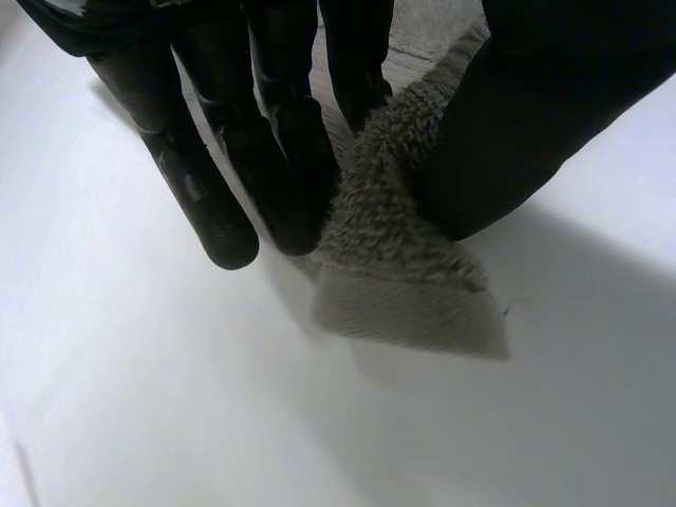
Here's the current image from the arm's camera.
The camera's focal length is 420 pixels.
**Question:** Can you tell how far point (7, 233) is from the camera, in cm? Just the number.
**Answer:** 28.4

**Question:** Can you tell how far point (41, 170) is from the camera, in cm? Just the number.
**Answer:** 29.3

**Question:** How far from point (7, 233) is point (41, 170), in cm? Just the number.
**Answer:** 5.0

